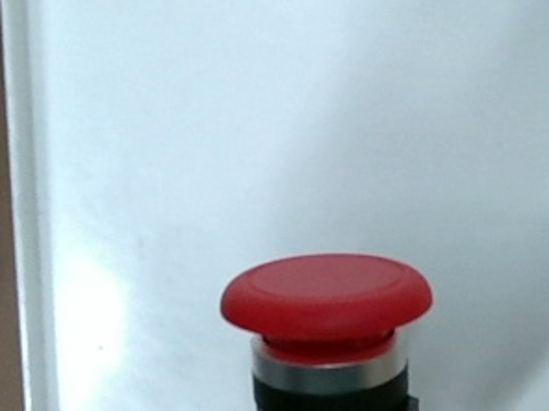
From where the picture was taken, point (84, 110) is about 0.190m away.
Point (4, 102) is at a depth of 0.339m.
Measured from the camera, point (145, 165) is 0.191m away.
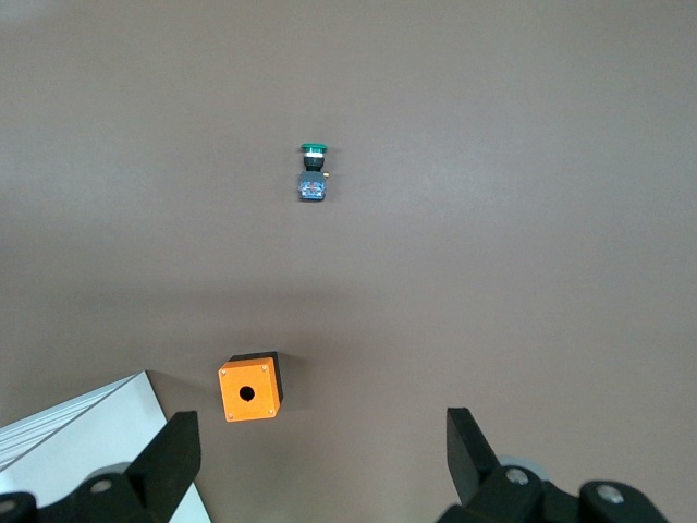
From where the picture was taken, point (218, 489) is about 0.681m away.
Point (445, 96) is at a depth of 0.607m.
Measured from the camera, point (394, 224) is 0.629m away.
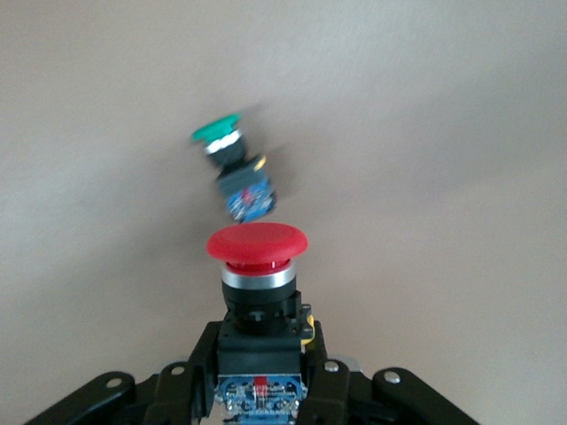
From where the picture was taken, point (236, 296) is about 0.134m away.
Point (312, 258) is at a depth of 0.313m.
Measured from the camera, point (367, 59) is 0.261m away.
